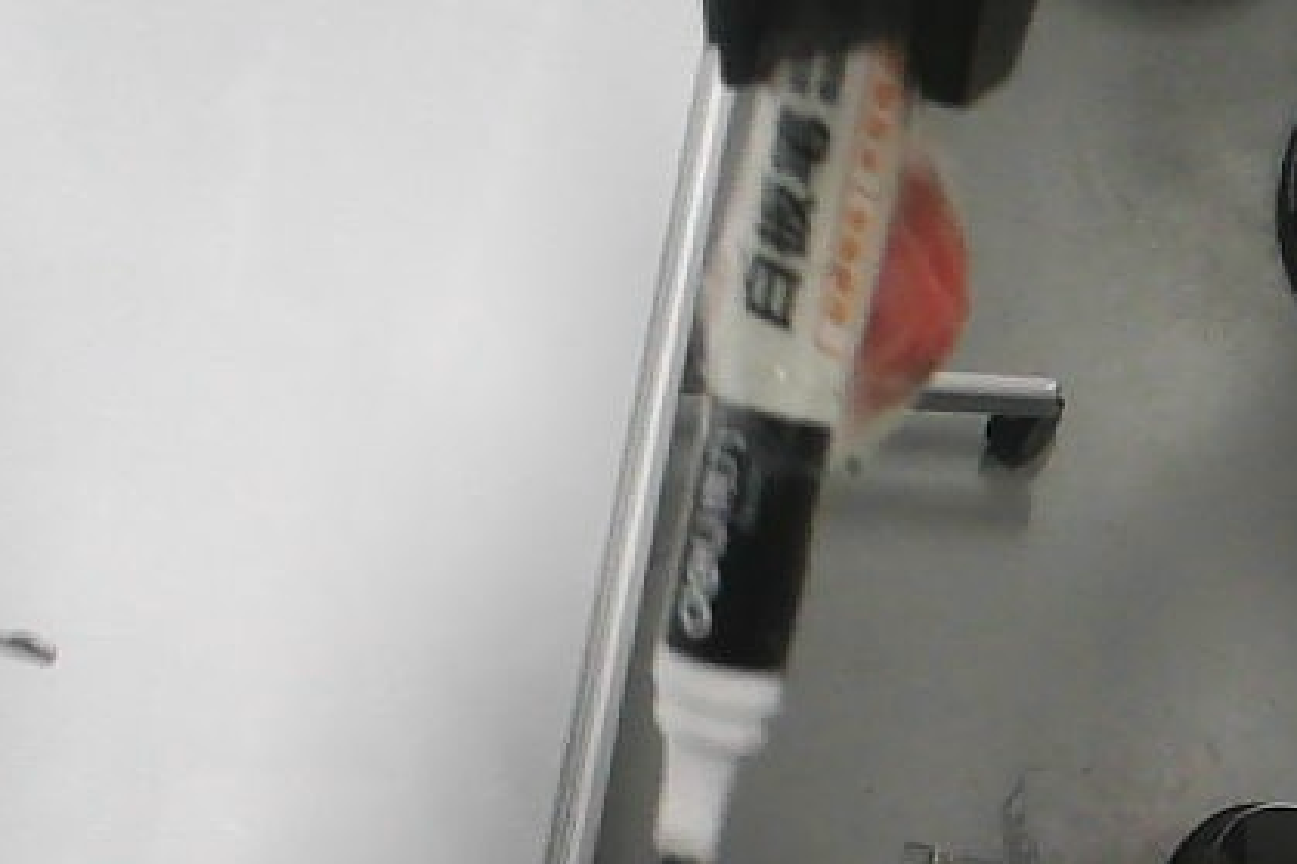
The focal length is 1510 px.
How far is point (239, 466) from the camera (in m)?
0.378
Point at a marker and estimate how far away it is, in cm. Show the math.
Pixel: (800, 252)
Endpoints: (662, 852), (842, 54)
Span in pixels = sqrt((842 - 662)^2 + (852 - 54)^2) = 818 px
Real span: about 9.0 cm
Distance = focal length * real span / span in pixels = 1510 * 9.0 / 818 = 16.6 cm
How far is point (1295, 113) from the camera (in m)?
1.396
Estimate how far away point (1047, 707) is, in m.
1.184
